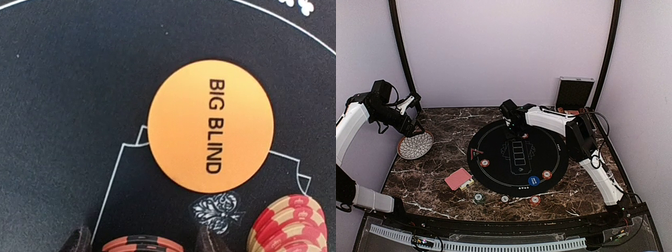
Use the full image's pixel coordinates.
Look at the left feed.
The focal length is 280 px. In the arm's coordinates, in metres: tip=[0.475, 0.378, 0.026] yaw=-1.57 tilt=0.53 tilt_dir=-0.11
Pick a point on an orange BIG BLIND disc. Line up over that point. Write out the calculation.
Orange BIG BLIND disc: pixel (210, 125)
Where the gripper would land: (144, 242)
Error right in the picture ≈ 0.024 m
Error up in the picture ≈ 0.043 m
Picture right, in the arm's axes = (cos(yaw), sin(yaw)) = (cos(-1.57), sin(-1.57)) = (0.001, -1.000)
Picture up, in the arm's axes = (-sin(yaw), cos(yaw)) = (1.000, 0.001)
Move = error right · picture right + error up · picture up = 0.024 · (0.001, -1.000) + 0.043 · (1.000, 0.001) = (0.043, -0.024) m
Target = tip + move = (0.475, 0.378) + (0.043, -0.024) = (0.518, 0.354) m
Distance to move = √(0.043² + (-0.024)²) = 0.049 m
Lined up to begin with (within 0.02 m)? 0.049 ≥ 0.02, so no
